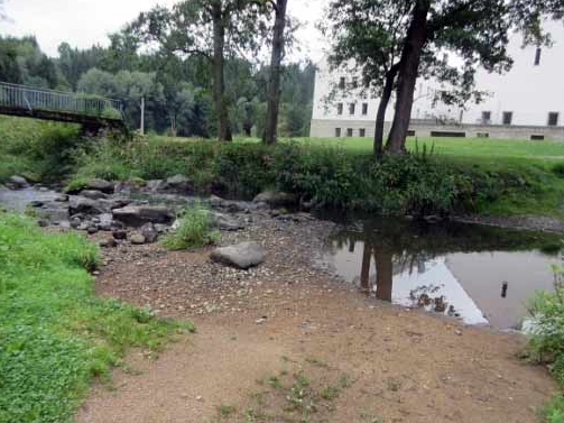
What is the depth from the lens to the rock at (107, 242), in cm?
697.3
